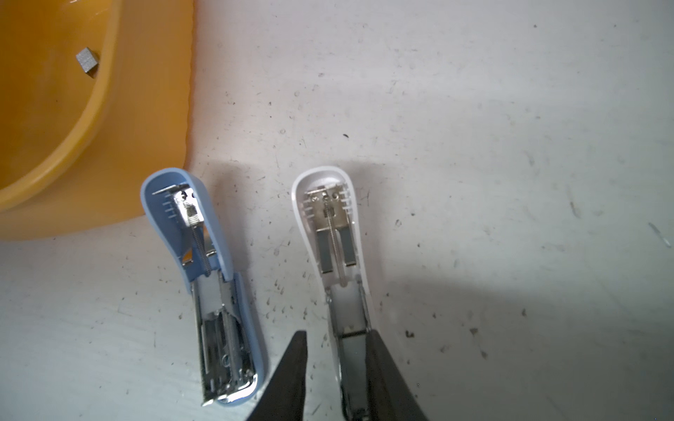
**Question:** Find the depth of the white stapler at <335, 236>.
**Answer:** Close to 0.112 m.

**Question:** Work out whether the blue stapler at <207, 292> or the point at <235, 79> is the more distant one.
**Answer:** The point at <235, 79> is further away.

**Question:** Estimate depth: the yellow tray at <109, 109>.
**Answer:** Approximately 0.100 m.

**Question:** Estimate the distance between the camera and the point at <498, 85>.
**Answer:** I'd estimate 0.149 m.

**Question:** The yellow tray at <109, 109> from the point at <503, 46>, distance?
**Answer:** approx 0.223 m

